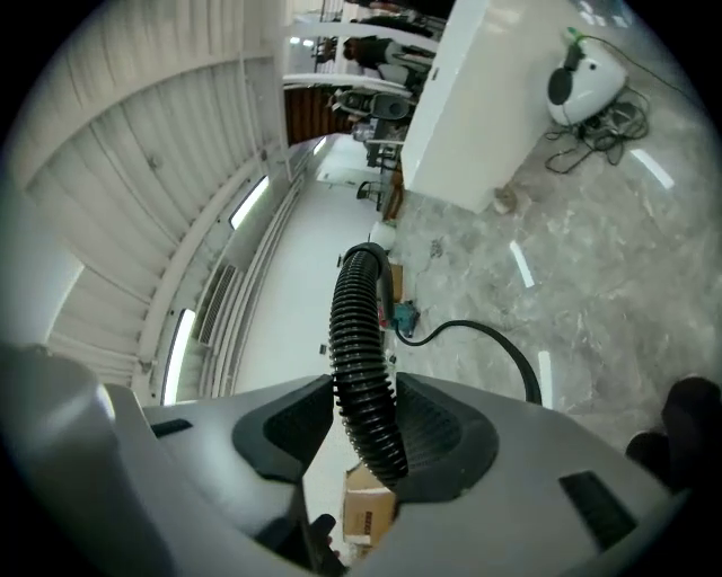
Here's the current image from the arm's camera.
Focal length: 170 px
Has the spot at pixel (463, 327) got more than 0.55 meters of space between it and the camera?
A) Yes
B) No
A)

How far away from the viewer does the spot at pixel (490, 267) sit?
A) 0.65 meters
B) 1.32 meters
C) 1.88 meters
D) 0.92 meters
D)

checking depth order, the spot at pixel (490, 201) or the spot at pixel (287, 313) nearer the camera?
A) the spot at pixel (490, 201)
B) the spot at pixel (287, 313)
A)

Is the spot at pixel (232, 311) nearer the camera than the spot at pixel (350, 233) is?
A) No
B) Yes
B)

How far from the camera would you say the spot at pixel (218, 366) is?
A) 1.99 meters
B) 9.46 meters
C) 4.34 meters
A)

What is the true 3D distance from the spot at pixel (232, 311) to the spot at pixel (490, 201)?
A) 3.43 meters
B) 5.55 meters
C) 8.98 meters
A)

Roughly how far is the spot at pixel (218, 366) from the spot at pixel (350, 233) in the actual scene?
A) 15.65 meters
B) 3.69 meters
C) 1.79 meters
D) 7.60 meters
B)

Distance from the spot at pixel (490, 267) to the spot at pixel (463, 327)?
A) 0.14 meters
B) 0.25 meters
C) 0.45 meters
C)

